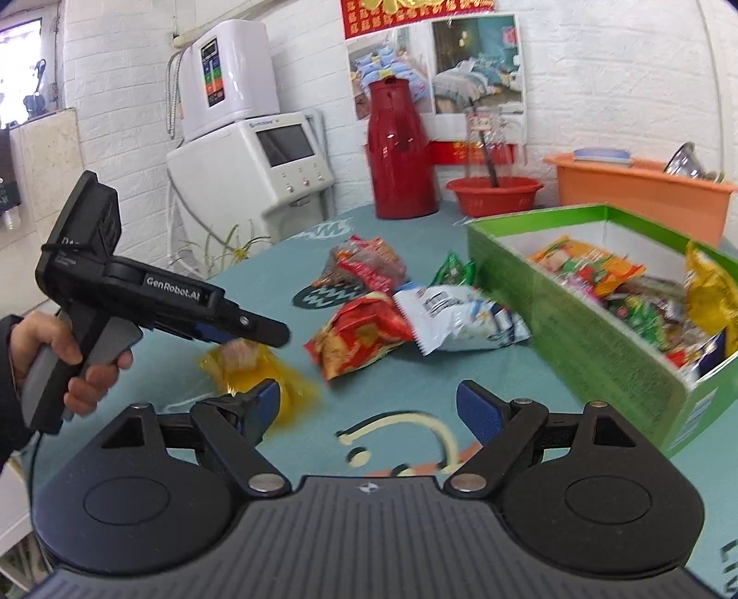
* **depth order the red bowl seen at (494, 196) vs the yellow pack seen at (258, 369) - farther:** red bowl
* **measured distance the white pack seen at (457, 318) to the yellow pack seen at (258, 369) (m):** 0.145
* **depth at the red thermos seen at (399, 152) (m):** 0.620
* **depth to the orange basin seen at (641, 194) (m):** 0.323
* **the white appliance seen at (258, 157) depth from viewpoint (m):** 0.673
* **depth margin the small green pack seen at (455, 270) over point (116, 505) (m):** 0.287
